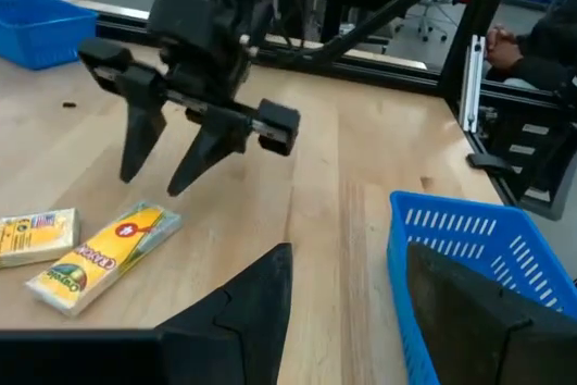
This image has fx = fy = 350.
**Question:** If the gripper moved right, as seen from its wrist camera, would that carry it toward the yellow pack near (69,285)?
**Answer:** No.

**Question:** Would a small rightward step of the gripper, as seen by the wrist camera, shrink its side-to-side gap to the yellow pack?
**Answer:** No.

